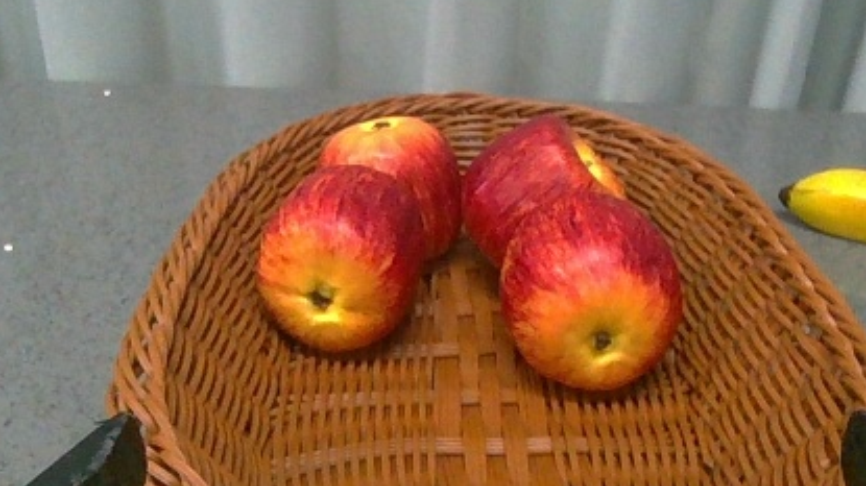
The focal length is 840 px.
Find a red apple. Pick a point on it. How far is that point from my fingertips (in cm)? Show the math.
Where the fingertips would meet: pixel (476, 428), depth ≈ 10.2 cm
Red apple: pixel (401, 147), depth ≈ 36.0 cm
Forward = object depth − fingertip depth = 36.0 − 10.2 = 25.8 cm
Right of the fingertips ≈ -1.0 cm
Down from the fingertips ≈ -6.7 cm
Straight-line distance = √(forward² + right² + down²) = √(25.8² + (-1.0)² + (-6.7)²) = 26.7 cm
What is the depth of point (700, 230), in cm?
35.9
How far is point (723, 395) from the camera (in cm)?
29.7
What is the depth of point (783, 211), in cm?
48.8
